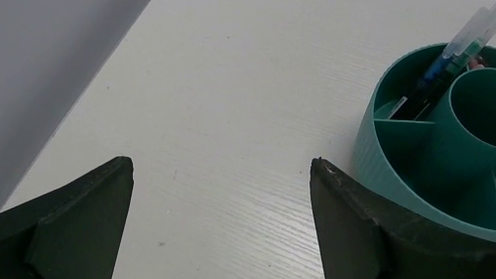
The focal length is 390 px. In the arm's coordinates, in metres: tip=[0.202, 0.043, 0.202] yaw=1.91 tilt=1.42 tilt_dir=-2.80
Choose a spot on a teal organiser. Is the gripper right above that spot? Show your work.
Teal organiser: pixel (473, 168)
Where the gripper would land: (235, 265)
Gap right in the picture ≈ 0.159 m
Gap up in the picture ≈ 0.042 m
Picture right, in the arm's axes = (cos(yaw), sin(yaw)) = (cos(1.91), sin(1.91)) = (-0.333, 0.943)
Picture up, in the arm's axes = (-sin(yaw), cos(yaw)) = (-0.943, -0.333)
Move = gap right * picture right + gap up * picture up = 0.159 * (-0.333, 0.943) + 0.042 * (-0.943, -0.333) = (-0.093, 0.136) m
Target = tip + move = (0.202, 0.043) + (-0.093, 0.136) = (0.109, 0.179) m
Distance to move = sqrt((-0.093)^2 + 0.136^2) = 0.165 m
Lined up (within 0.02 m)? 0.165 >= 0.02, so no
